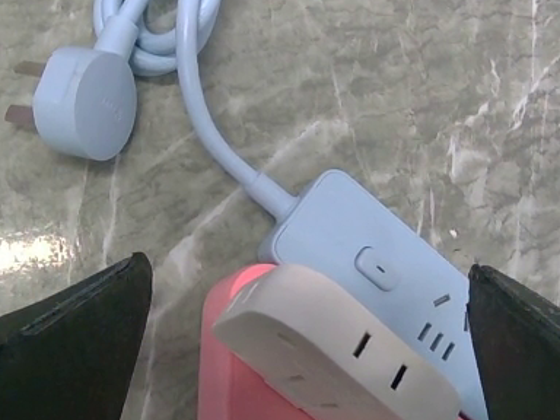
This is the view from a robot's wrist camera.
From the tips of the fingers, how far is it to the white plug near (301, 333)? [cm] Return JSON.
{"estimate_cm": 2.0}
